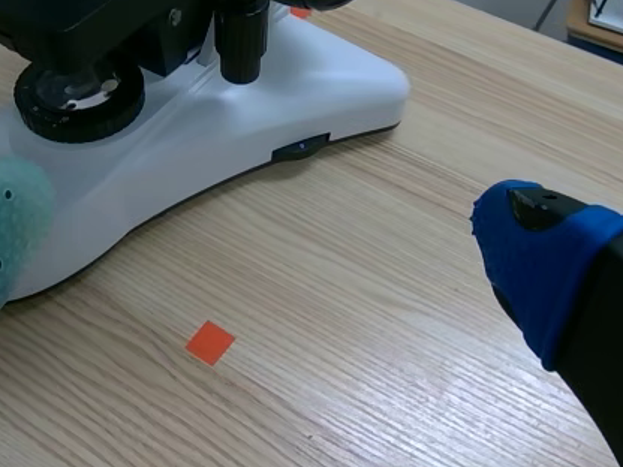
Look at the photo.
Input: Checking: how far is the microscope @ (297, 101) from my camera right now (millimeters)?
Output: Maybe 359 mm.
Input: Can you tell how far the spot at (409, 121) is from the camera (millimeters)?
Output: I'd say 430 mm.
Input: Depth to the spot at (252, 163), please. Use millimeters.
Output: The depth is 367 mm.
